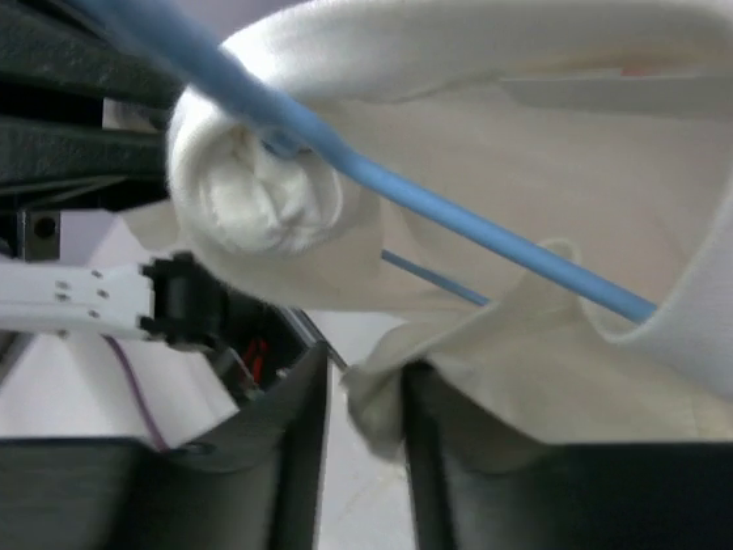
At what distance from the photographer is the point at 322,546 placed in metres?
0.488

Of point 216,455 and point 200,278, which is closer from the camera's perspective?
point 216,455

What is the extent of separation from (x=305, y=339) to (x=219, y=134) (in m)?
0.470

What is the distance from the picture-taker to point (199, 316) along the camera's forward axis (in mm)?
470

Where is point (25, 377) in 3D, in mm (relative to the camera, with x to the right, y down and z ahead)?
(-539, 162, 806)

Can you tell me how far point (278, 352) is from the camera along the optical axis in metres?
0.548

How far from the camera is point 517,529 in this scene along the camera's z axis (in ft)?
0.150

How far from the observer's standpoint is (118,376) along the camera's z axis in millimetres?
686

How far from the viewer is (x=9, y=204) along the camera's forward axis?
0.120m

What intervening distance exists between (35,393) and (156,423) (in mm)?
290

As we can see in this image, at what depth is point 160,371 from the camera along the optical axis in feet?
2.119

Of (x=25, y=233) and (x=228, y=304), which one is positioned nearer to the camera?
(x=25, y=233)

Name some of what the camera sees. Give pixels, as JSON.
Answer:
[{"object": "t-shirt", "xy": [529, 113]}, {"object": "hanger wire", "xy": [464, 224]}]

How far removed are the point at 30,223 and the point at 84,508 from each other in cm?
12.5

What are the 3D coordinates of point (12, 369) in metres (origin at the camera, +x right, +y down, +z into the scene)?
(-0.576, 0.154, 0.830)

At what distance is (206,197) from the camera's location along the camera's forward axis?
90mm

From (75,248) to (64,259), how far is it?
0.023 metres

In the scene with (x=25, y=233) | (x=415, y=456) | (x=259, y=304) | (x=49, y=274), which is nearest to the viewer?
(x=415, y=456)
